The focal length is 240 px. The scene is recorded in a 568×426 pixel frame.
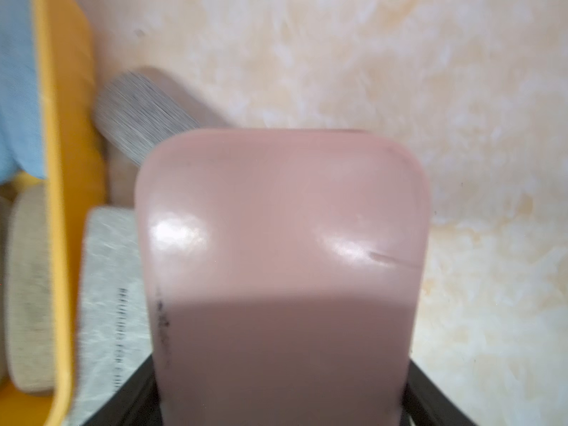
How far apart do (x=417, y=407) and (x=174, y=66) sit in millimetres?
283

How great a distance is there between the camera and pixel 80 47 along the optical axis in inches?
7.62

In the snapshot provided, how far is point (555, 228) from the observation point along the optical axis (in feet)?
0.752

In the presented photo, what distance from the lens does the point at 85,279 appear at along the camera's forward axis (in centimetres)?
16.0

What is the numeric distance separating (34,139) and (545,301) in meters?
0.460

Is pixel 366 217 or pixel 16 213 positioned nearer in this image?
pixel 366 217

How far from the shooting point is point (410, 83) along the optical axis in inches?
9.08

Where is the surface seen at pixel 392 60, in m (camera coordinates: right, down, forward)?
(0.105, -0.138, 0.231)

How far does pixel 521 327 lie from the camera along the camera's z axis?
0.227 meters

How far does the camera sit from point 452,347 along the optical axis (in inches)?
8.87

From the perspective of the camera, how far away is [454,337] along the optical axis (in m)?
0.225

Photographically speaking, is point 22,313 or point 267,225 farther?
point 22,313

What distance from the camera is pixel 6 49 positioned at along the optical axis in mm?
182

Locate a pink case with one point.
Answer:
[276,239]

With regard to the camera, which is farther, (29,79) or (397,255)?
(29,79)

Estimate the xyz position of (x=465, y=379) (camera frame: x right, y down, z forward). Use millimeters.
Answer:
(166, 142, 225)

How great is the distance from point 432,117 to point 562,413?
277 millimetres

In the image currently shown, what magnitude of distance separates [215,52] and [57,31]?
11.8 centimetres
